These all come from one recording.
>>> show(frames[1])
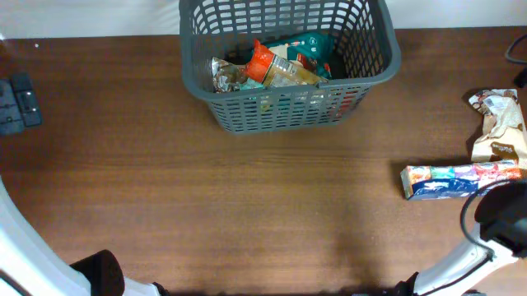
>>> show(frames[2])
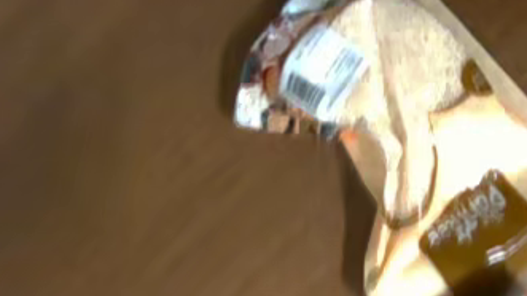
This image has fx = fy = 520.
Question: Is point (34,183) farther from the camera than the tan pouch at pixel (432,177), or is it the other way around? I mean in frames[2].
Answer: point (34,183)

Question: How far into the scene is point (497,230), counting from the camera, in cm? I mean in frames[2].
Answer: 28.3

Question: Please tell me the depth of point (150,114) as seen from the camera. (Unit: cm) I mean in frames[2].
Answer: 35.6

